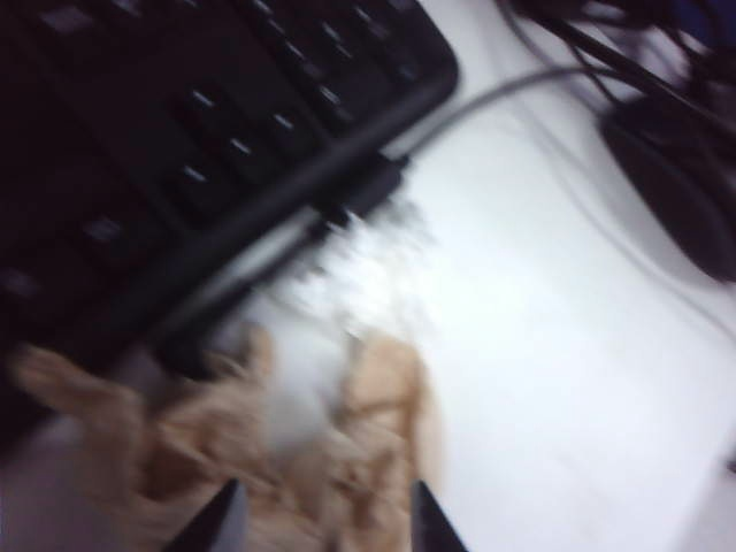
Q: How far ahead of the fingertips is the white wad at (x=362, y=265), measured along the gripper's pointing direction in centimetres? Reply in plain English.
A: Only counting the approach direction, the white wad at (x=362, y=265) is forward of the fingertip plane by 8.6 centimeters.
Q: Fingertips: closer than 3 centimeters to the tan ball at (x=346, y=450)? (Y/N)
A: N
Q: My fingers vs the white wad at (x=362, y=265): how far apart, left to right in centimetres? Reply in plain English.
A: Measured left/right from the fingertips, the white wad at (x=362, y=265) sits 0.4 centimeters to the right.
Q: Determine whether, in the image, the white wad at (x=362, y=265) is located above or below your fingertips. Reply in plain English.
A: The white wad at (x=362, y=265) appears above the fingertips in the image.
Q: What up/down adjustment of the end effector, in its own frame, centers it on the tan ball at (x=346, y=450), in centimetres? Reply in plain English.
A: The up/down offset of the tan ball at (x=346, y=450) from the tool axis, in the gripper's own frame, is 4.3 centimeters down.
